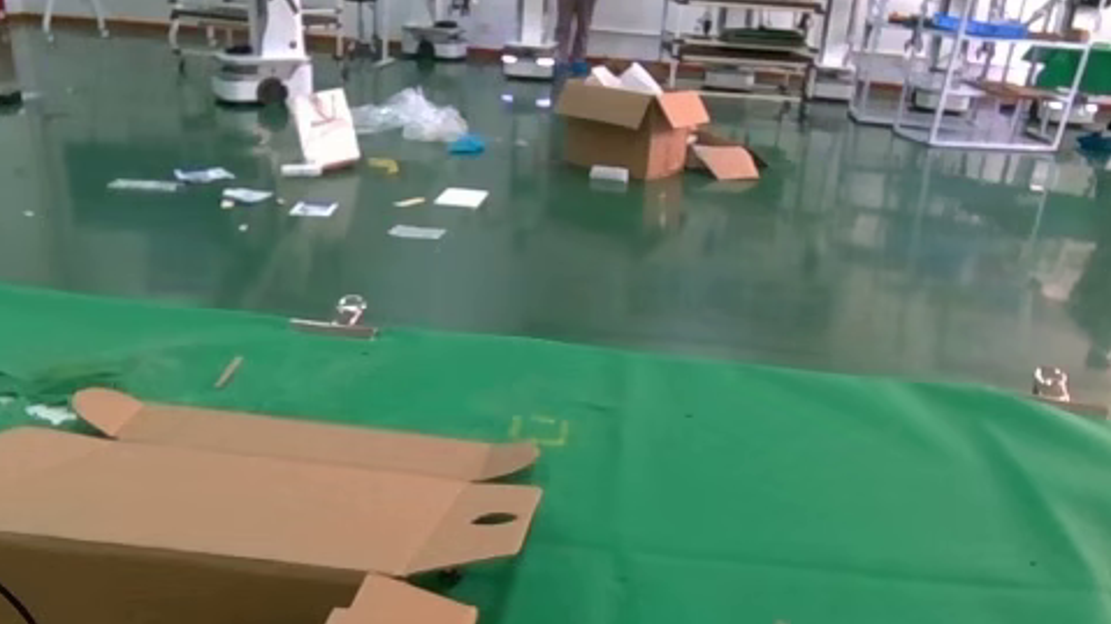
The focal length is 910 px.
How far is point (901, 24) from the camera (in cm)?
513.8
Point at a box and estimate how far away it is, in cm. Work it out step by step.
Pixel: (618, 126)
Edge pixels: (564, 126), (687, 138)
Size in pixels = √((687 − 564)² + (138 − 126)²) = 124 px
Physical size ≈ 56.4 cm
Depth = focal length × physical size ÷ size in pixels = 910 × 56.4 ÷ 124 = 413.9 cm
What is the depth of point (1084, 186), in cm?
437.2
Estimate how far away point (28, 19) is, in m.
5.810
